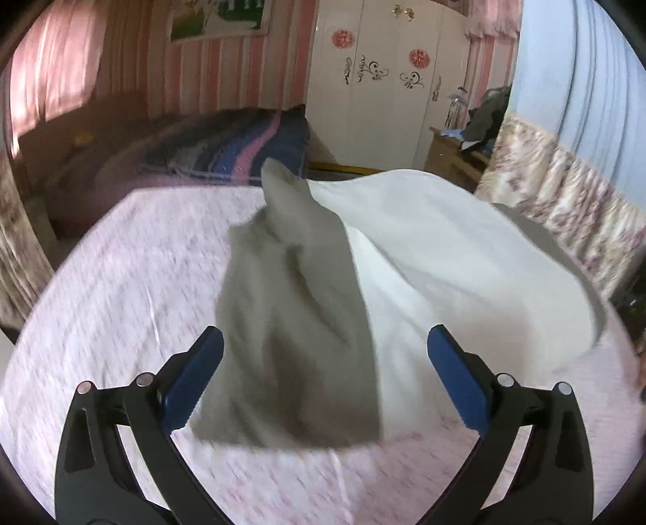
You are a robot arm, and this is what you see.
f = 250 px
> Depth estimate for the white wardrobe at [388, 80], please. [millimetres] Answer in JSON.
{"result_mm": 1910}
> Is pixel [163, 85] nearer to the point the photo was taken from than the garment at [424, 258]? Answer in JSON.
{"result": false}
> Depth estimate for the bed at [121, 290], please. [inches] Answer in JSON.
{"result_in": 7.8}
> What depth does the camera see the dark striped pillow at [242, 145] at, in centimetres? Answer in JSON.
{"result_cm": 121.9}
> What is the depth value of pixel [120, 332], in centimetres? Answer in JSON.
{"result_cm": 16.3}
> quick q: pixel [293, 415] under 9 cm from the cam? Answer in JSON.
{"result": false}
